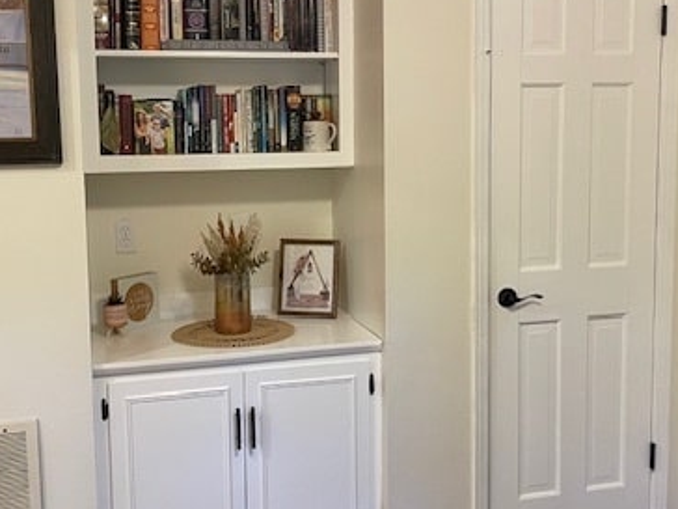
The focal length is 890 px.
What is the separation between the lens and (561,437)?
302cm

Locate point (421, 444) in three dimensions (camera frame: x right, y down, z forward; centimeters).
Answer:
(27, 61, 288)

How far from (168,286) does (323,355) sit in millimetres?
716

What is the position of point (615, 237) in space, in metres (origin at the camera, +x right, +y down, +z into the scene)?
(0.92, -0.06, 2.98)

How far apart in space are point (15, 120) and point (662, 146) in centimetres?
203

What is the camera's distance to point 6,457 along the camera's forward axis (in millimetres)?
2490

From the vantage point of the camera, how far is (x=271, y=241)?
129 inches

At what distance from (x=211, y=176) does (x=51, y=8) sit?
95 centimetres

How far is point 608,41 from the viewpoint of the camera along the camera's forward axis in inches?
114

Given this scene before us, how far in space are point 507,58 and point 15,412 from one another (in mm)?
1806

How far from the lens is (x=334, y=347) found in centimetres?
279

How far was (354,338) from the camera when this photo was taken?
2875mm

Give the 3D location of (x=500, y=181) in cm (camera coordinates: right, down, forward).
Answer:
(51, -23, 284)

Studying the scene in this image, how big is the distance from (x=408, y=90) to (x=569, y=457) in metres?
1.35

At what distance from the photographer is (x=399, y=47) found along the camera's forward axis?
269 cm

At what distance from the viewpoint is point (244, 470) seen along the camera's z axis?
9.11ft

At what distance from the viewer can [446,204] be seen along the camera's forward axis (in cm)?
280

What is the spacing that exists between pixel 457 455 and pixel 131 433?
1.04 meters
